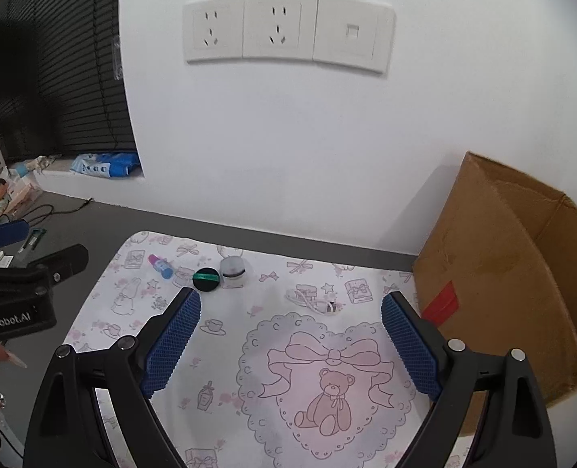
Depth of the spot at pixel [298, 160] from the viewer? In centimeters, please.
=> 34.0
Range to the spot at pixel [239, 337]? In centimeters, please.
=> 30.2
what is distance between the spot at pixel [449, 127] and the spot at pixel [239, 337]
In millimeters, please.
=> 392
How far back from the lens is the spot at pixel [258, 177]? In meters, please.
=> 0.373
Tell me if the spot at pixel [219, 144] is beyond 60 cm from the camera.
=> no
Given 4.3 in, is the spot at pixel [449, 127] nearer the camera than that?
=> no
